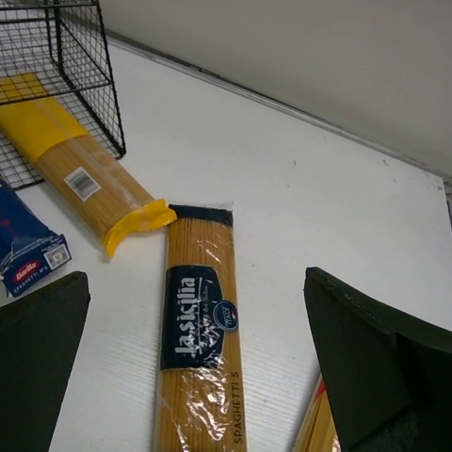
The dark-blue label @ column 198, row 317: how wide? 2.8 in
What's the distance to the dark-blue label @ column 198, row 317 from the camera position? 13.6 in
